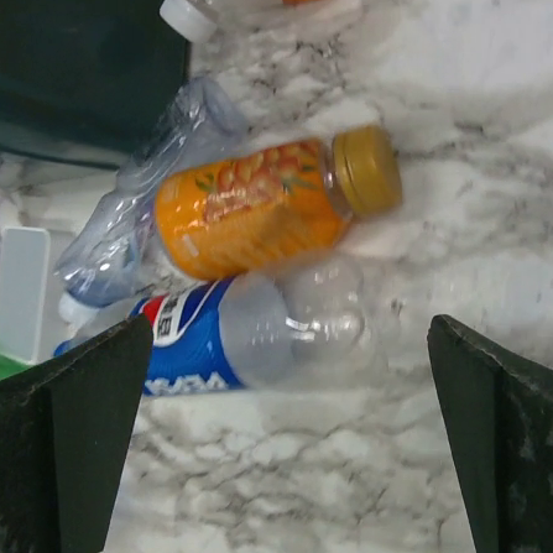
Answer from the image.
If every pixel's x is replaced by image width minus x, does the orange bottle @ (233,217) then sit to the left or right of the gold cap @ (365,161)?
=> Right
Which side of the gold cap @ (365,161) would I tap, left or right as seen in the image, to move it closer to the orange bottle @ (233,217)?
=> Right
